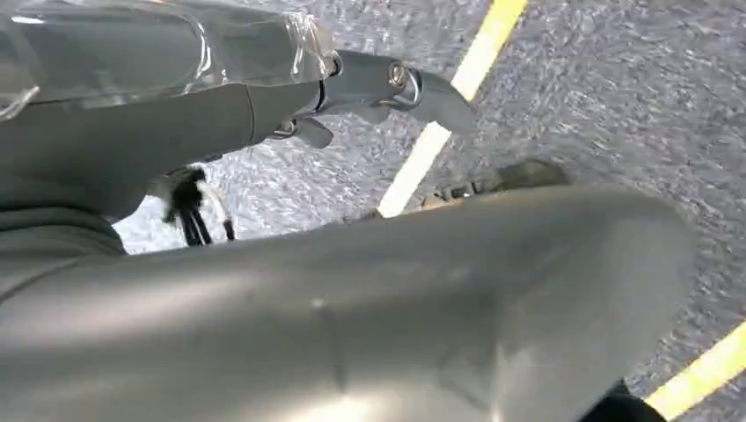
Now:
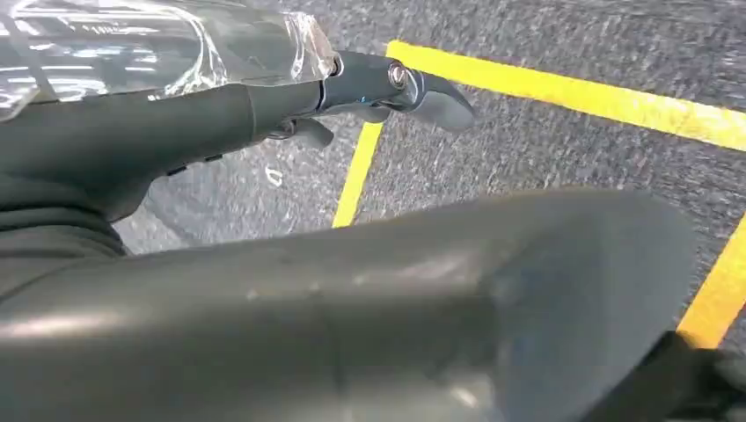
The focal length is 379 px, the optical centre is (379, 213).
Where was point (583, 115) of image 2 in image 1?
out of view
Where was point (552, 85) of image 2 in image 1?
out of view
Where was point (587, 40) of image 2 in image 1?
out of view
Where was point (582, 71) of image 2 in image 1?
out of view
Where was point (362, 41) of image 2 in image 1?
out of view
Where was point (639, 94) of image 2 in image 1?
out of view
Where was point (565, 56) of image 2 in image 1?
out of view
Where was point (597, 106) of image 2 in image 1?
out of view
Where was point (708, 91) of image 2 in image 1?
out of view
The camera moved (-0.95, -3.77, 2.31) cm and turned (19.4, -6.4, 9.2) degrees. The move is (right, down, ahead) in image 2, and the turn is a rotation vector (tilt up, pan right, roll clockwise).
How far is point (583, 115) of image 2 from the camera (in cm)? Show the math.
Same point in image 1: out of view, so can't triangulate
Depth ≈ 49.0 cm
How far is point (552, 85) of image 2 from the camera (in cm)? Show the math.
Same point in image 1: out of view, so can't triangulate
Depth ≈ 51.1 cm
